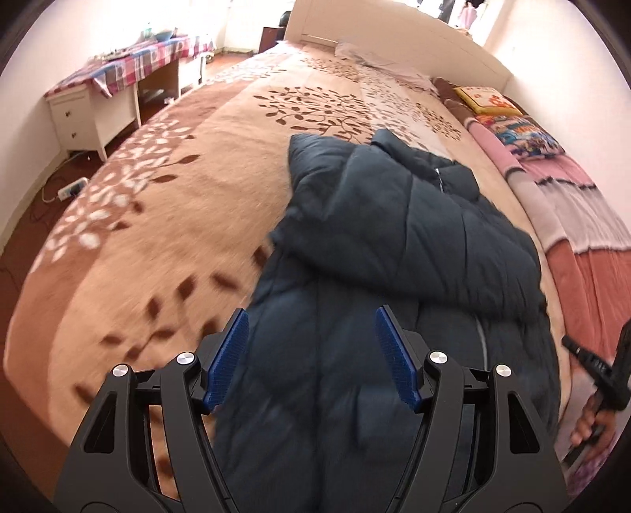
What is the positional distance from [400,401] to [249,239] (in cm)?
20.6

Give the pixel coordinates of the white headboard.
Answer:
[394,32]

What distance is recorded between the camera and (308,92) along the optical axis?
21.44 inches

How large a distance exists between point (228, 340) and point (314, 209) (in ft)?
0.49

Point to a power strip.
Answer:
(73, 189)

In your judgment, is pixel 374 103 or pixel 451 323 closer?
pixel 451 323

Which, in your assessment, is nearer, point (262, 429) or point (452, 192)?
point (262, 429)

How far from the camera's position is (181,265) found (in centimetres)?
20.7

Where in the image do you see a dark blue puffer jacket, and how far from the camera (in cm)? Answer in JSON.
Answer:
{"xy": [394, 236], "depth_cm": 21.9}

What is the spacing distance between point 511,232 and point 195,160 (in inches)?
21.77

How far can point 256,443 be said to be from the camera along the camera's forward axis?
120 mm

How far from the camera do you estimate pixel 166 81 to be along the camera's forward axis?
1145 mm

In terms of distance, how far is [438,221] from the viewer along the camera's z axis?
24.5 cm

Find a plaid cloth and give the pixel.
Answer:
[130, 67]

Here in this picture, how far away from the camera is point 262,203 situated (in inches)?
10.77

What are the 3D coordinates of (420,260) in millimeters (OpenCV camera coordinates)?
(105, 7, 218)

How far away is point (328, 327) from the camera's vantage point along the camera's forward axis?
0.18 metres

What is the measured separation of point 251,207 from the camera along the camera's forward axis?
0.874 ft

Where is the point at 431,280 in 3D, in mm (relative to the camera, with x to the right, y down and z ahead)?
(118, 27, 217)

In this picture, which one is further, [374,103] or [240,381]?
[374,103]

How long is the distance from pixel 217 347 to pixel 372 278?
0.15 meters
